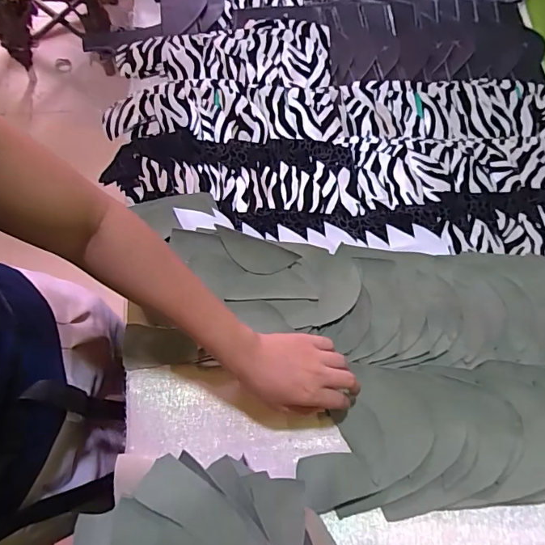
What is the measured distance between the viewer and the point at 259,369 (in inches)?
17.55

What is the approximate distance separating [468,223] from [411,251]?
84 mm

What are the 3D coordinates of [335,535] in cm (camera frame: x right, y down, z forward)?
(6.6, 27.6, 48.7)

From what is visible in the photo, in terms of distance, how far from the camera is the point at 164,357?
0.539 m

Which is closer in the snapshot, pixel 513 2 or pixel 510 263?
pixel 510 263

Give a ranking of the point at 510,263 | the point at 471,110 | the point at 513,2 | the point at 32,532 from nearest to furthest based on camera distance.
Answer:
the point at 32,532 → the point at 510,263 → the point at 471,110 → the point at 513,2

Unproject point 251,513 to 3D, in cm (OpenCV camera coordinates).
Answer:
(-2.1, 23.7, 45.1)

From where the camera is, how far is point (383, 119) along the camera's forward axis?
63.8 cm

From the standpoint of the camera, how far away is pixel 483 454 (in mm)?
517

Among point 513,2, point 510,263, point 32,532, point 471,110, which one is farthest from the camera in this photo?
point 513,2

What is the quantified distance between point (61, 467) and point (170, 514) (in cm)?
15.3

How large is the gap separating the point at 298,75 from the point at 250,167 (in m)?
0.162

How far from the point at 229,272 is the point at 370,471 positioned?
10.85 inches

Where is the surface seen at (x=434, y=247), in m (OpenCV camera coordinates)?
(0.203, -0.032, 0.585)

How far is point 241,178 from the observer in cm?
60.3

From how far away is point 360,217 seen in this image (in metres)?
0.593

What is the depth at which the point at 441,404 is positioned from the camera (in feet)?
1.740

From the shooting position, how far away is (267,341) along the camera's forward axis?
0.465 metres

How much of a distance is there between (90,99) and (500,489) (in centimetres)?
166.2

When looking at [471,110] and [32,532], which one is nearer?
[32,532]

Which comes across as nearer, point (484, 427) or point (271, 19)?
point (484, 427)

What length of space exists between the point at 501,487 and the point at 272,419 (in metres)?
0.257

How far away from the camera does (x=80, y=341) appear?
1.758 ft
